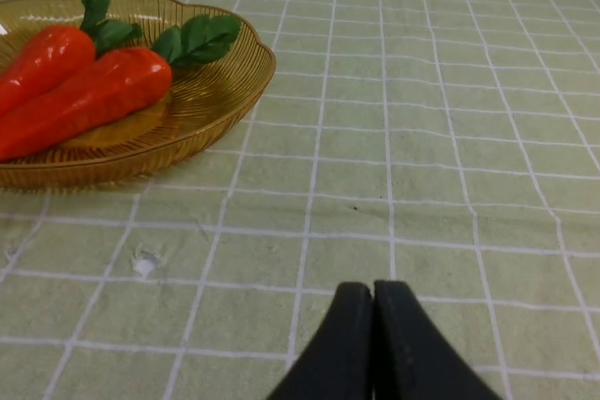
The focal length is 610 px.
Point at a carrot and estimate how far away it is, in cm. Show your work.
Location: (117, 86)
Edges: (88, 66), (112, 121)
Size in the image = √((112 − 88)² + (121 − 66)²) = 60 px
Real size ≈ 3.8 cm
Depth = focal length × real size ÷ size in the image = 610 × 3.8 ÷ 60 = 38.6 cm
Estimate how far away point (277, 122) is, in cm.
43.1
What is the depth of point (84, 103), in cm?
38.0
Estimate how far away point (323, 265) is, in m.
0.32
